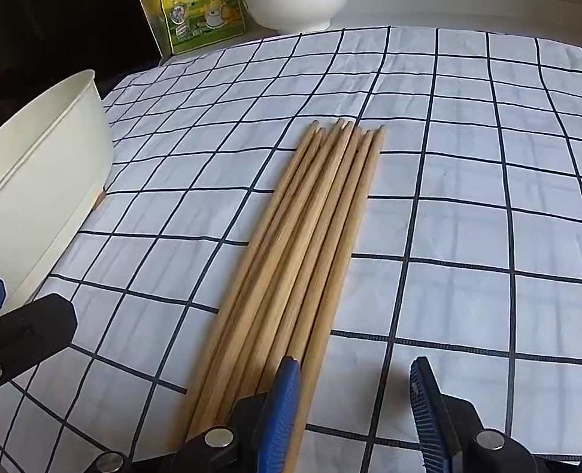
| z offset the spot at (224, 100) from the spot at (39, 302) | 22.2 cm |
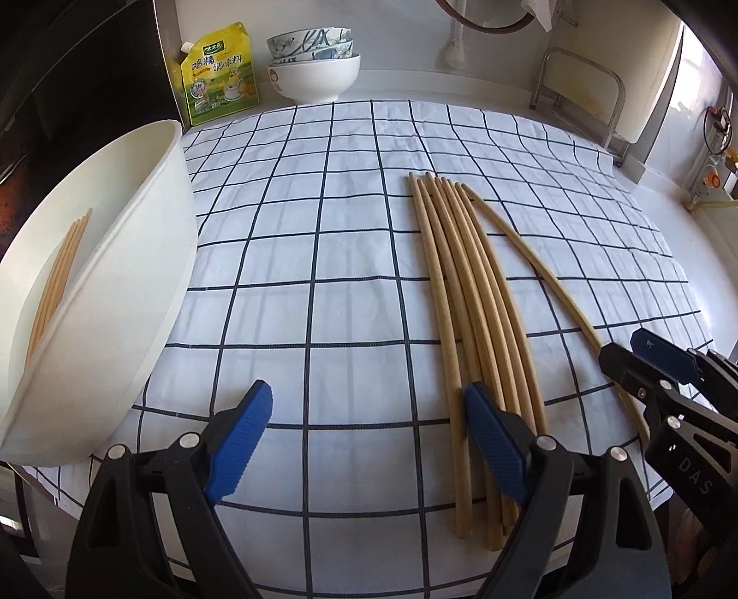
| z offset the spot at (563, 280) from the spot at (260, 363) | 3.0 cm |
